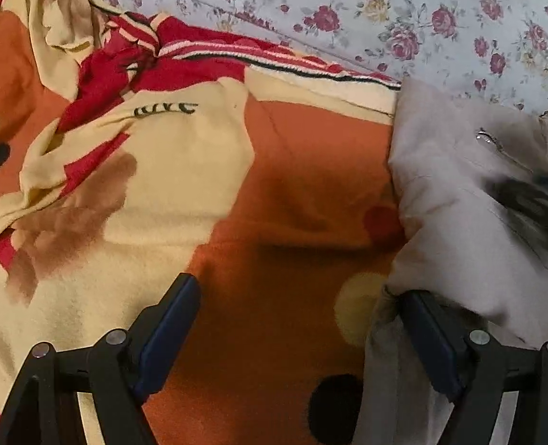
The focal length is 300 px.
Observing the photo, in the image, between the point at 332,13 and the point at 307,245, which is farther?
the point at 332,13

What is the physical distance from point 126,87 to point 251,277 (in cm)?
21.3

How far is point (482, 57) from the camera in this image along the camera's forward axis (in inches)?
7.48

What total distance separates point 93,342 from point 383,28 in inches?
11.99

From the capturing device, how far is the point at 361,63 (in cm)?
23.4

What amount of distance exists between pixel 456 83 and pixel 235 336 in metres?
0.28

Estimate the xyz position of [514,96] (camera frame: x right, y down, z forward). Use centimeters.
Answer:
(23.8, -12.1, 20.0)

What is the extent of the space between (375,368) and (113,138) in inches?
8.15

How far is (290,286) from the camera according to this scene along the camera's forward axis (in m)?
0.13

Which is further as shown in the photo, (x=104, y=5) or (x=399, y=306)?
(x=104, y=5)

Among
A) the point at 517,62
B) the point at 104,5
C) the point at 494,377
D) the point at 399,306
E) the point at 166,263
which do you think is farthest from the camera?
the point at 104,5

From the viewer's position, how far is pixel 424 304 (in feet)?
0.29

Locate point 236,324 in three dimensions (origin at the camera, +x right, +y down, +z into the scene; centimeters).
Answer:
(-1.6, 4.4, 12.2)

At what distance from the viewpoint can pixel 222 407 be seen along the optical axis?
0.10 metres

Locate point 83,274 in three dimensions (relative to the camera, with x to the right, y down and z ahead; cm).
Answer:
(-9.6, 2.7, 12.4)

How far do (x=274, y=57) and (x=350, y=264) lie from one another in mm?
205

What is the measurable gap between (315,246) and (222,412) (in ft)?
0.29

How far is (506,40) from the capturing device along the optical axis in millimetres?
171

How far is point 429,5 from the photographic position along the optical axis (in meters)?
0.18

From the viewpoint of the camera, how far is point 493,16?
16.4cm

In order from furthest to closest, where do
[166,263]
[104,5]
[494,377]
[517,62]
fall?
[104,5]
[517,62]
[166,263]
[494,377]

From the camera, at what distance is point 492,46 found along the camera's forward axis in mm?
180

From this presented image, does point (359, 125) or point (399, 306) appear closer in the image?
point (399, 306)
